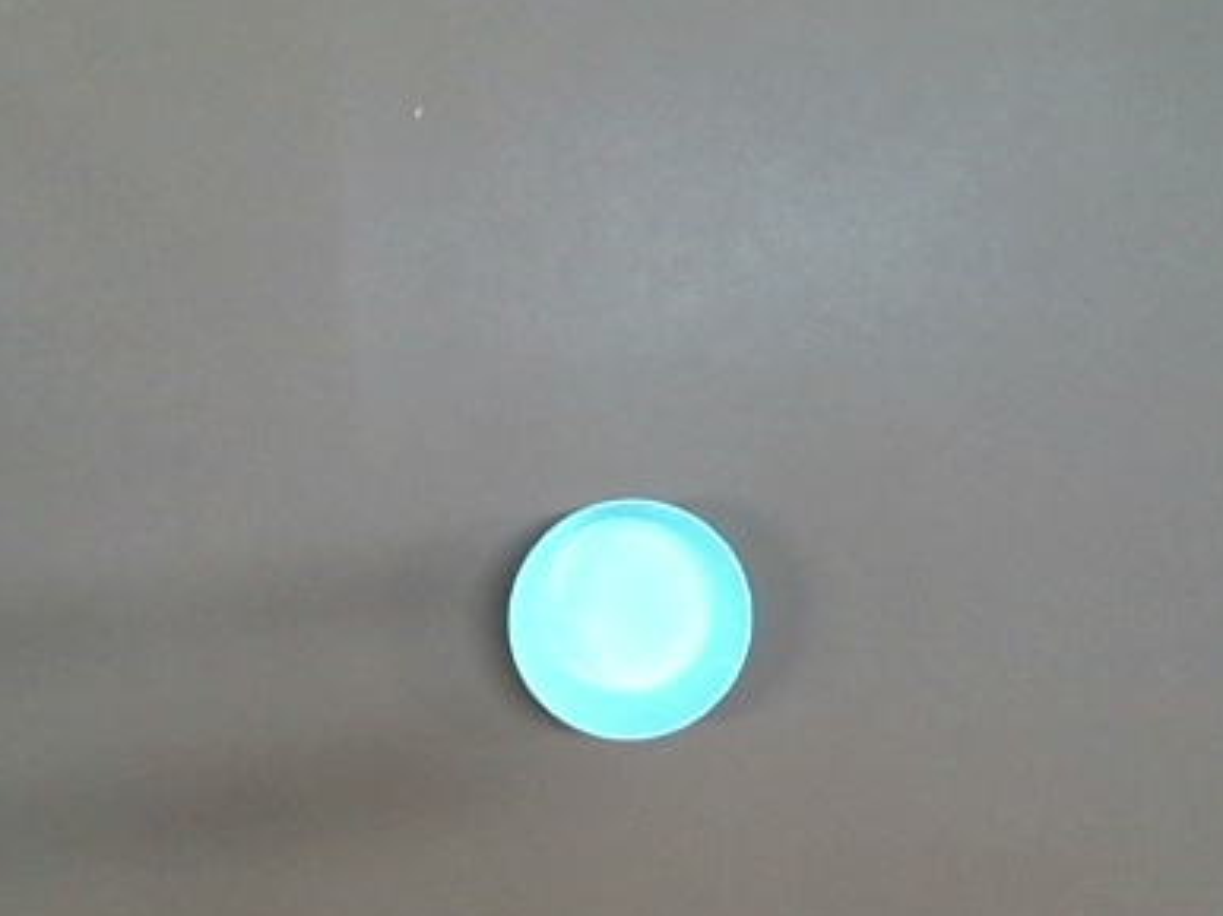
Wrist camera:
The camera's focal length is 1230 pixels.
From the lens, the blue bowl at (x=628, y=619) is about 638 millimeters away.
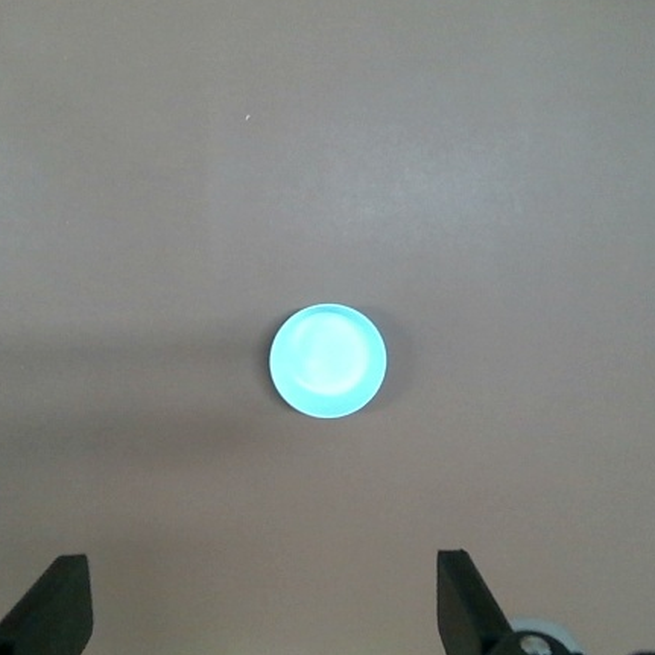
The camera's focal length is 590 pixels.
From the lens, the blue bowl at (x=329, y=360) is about 645 millimeters away.
